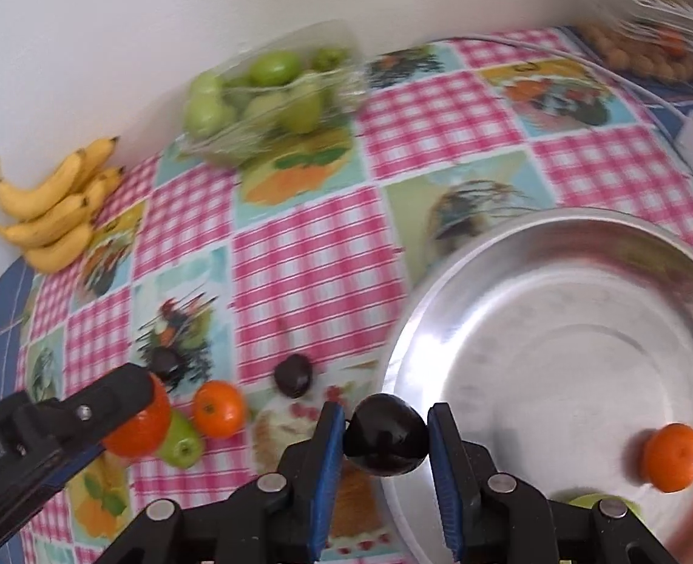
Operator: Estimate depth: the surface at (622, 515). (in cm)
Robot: 5.2
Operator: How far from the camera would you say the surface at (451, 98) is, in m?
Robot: 0.300
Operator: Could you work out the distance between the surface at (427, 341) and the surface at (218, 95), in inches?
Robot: 11.6
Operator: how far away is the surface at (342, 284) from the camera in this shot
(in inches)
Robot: 9.8
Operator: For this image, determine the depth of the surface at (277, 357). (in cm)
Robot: 24.1
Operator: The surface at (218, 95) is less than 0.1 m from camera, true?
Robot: No.
